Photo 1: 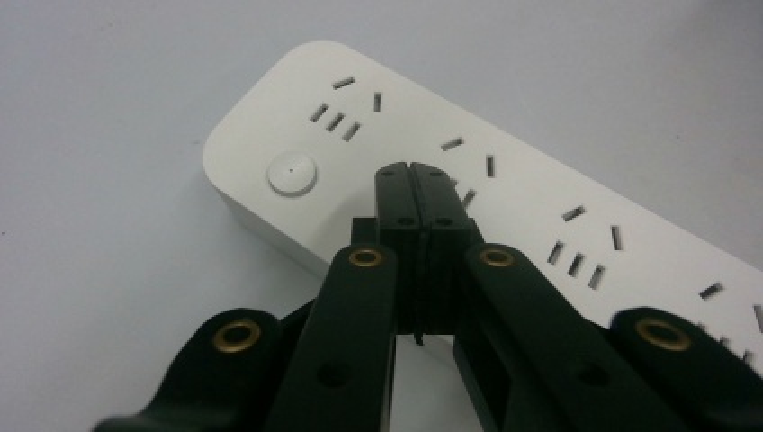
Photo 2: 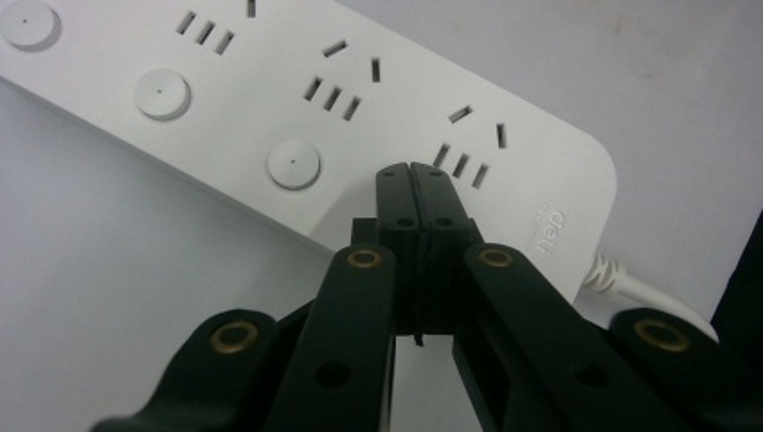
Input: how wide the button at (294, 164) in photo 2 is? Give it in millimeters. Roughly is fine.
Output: 14
